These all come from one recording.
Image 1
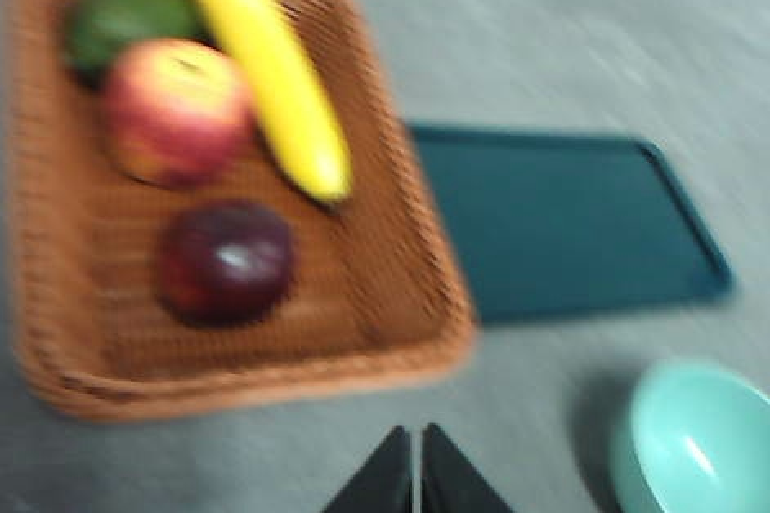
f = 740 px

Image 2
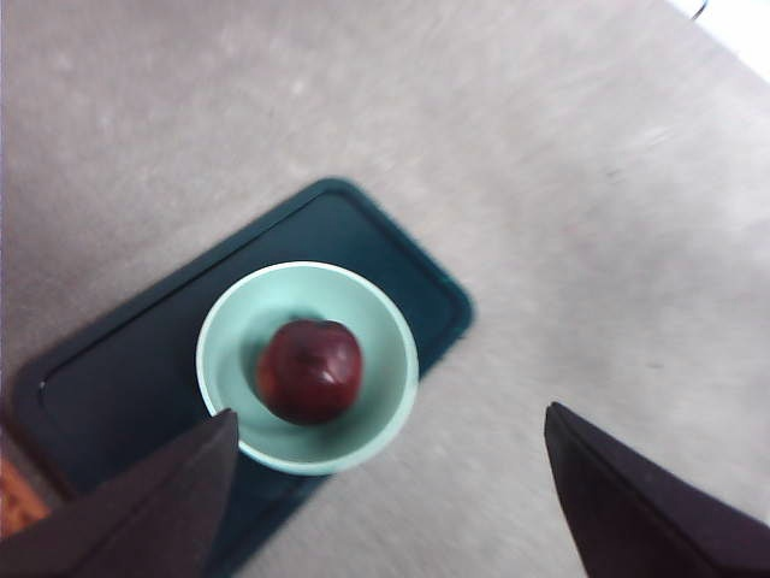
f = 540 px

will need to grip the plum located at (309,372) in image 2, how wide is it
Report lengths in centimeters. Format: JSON {"estimate_cm": 6.2}
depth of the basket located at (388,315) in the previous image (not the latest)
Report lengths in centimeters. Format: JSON {"estimate_cm": 39.0}
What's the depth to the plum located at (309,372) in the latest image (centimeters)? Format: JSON {"estimate_cm": 30.4}
